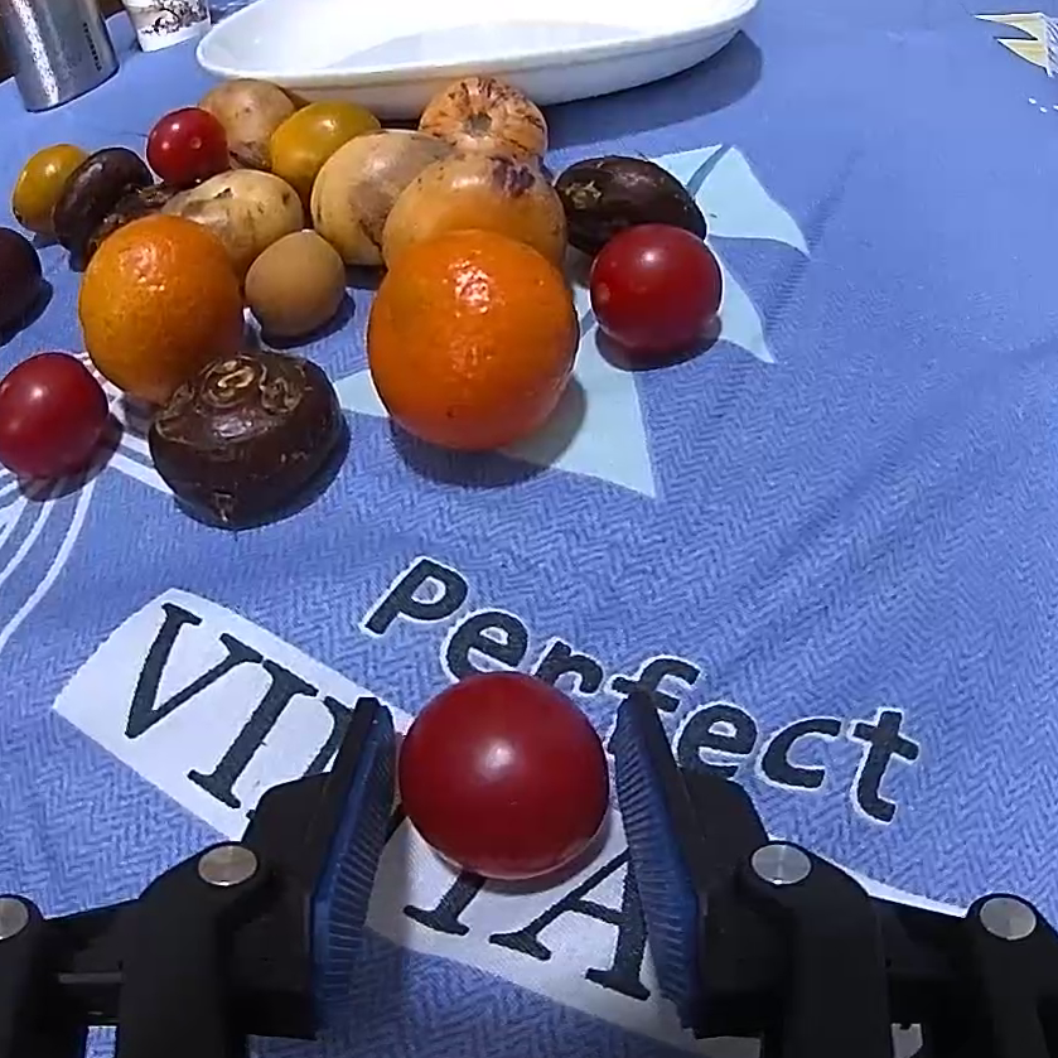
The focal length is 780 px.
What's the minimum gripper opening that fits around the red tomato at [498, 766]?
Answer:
1.2 inches
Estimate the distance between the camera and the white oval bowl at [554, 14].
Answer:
13.3 inches
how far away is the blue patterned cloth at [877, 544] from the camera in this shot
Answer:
5.6 inches
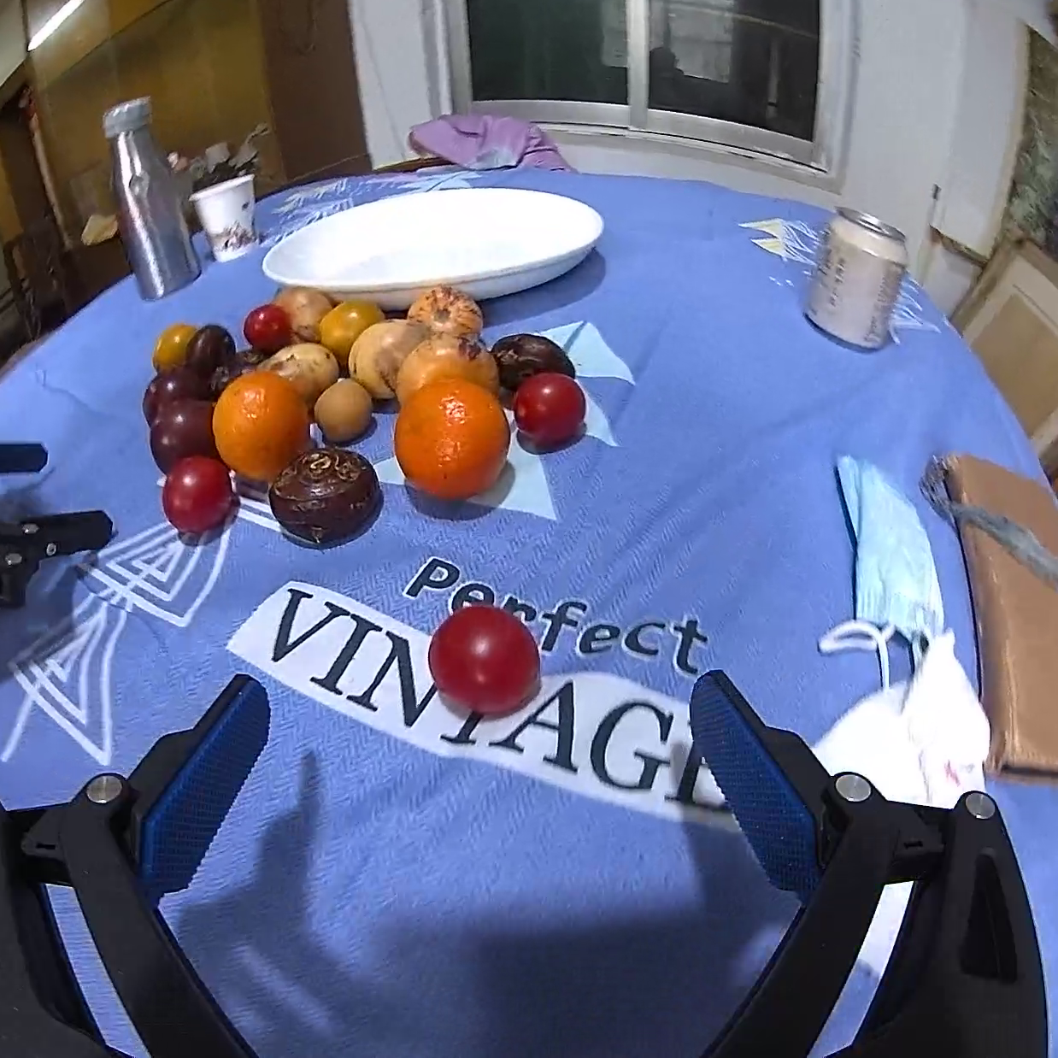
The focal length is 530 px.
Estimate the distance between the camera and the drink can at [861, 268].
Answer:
9.6 inches
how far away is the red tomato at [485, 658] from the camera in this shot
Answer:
5.5 inches
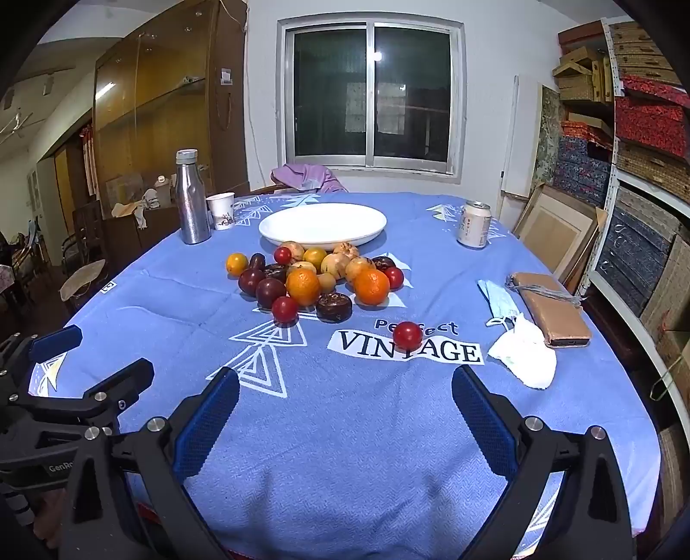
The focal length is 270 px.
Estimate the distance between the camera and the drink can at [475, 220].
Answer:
18.5 inches
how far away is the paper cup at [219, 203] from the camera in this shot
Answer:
22.1 inches
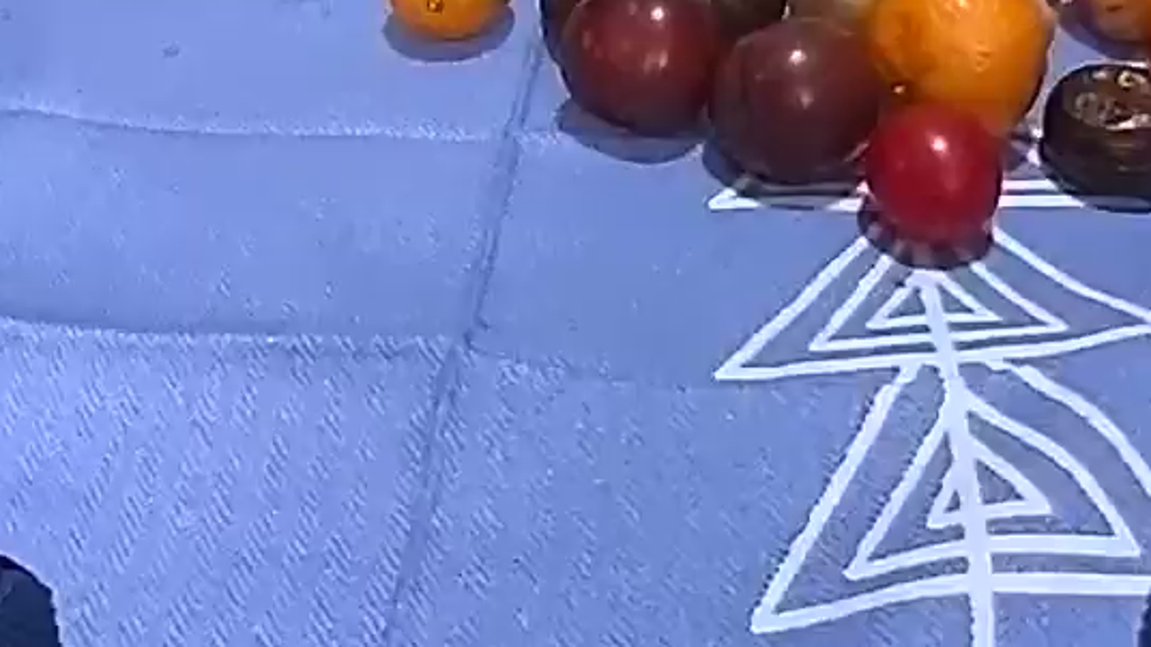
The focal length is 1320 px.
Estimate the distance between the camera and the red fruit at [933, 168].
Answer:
11.3 inches
